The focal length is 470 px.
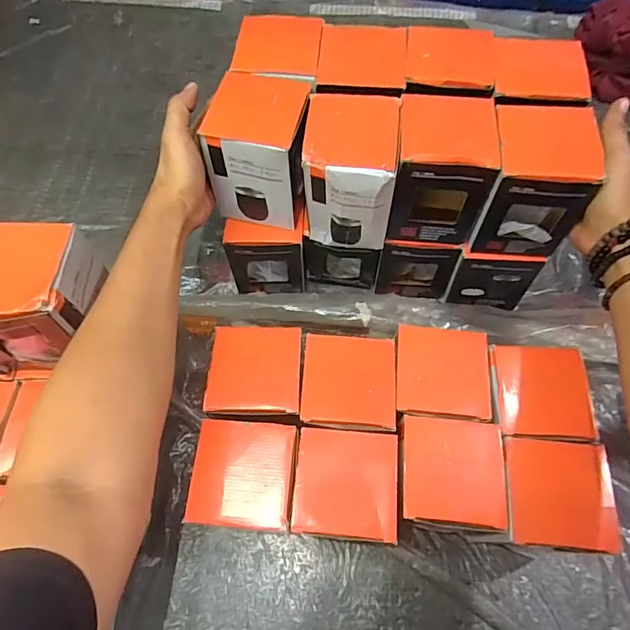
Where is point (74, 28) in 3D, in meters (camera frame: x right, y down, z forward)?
(-0.462, -0.551, 0.896)

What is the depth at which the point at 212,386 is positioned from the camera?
448mm

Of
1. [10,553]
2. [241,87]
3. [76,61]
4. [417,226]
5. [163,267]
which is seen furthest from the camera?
[76,61]

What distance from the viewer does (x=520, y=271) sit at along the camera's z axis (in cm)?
53.3

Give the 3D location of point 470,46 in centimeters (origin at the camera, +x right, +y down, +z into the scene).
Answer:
(16.2, -28.1, 48.7)

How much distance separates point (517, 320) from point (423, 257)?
14.0cm

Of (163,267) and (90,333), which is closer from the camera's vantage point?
(90,333)

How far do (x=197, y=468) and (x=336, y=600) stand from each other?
20.8cm

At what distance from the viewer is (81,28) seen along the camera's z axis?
895 millimetres

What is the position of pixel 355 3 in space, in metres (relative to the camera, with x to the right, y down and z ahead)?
(0.081, -0.627, 0.939)

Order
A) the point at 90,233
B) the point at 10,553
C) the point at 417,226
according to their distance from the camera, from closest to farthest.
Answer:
the point at 10,553
the point at 417,226
the point at 90,233

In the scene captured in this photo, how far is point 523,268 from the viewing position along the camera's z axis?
528 mm

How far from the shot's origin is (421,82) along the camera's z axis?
46.8 centimetres

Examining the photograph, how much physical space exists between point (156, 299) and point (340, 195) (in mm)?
194

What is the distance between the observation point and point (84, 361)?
32.9 cm

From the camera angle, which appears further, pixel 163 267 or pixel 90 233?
pixel 90 233

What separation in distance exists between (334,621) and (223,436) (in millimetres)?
227

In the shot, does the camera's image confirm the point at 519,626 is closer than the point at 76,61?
Yes

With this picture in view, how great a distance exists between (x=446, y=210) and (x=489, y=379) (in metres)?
0.196

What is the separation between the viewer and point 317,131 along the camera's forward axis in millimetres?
440

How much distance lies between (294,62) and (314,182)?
0.139m

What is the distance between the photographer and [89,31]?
2.927 ft

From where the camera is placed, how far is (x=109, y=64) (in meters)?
0.855
